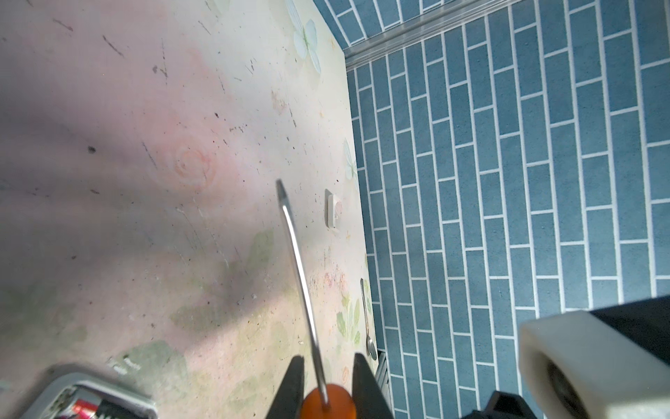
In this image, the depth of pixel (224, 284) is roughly 0.187 m.
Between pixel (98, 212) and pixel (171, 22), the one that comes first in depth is pixel (98, 212).
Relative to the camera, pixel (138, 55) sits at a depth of 0.146 m.
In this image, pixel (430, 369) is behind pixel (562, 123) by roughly 0.147 m.
